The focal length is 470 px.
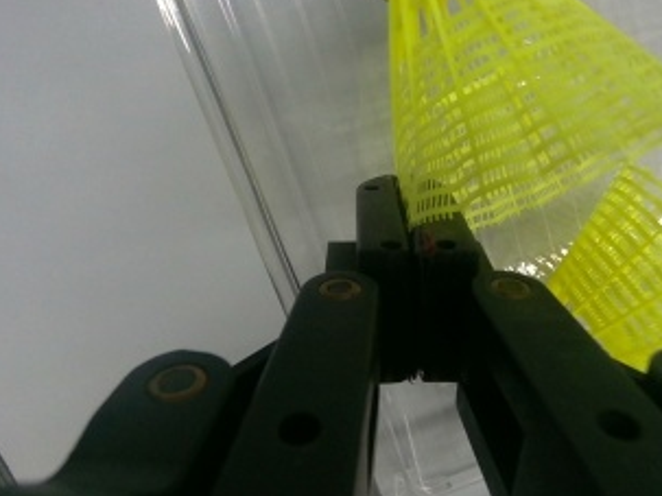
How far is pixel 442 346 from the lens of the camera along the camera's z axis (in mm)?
86

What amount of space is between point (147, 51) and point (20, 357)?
0.100 m

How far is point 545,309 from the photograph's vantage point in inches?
2.80

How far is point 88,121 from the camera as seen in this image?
0.139 metres

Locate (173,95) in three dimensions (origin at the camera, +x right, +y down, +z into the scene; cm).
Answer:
(-4.4, -4.3, 13.8)

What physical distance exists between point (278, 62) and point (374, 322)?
9.4 centimetres

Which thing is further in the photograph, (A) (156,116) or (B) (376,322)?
(A) (156,116)

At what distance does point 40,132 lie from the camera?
0.458 ft

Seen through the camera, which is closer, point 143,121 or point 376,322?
point 376,322

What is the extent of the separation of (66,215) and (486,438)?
130 millimetres

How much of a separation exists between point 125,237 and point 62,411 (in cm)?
6.2

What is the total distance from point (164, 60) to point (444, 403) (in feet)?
0.451

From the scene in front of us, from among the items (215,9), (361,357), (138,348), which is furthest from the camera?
(138,348)

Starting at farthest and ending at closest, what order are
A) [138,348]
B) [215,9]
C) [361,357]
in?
[138,348], [215,9], [361,357]

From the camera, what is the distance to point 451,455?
0.533 feet

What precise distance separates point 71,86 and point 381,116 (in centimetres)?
8.7

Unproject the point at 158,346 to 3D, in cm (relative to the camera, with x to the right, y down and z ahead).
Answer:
(-5.4, 3.1, 15.3)

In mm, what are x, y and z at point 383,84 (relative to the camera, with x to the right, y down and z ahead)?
(16, -48, 137)

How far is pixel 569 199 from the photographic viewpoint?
14.1 centimetres

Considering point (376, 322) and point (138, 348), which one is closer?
point (376, 322)

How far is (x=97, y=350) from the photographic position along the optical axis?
15.3cm

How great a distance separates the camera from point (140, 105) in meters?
0.138

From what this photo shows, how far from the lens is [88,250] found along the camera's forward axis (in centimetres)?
14.7
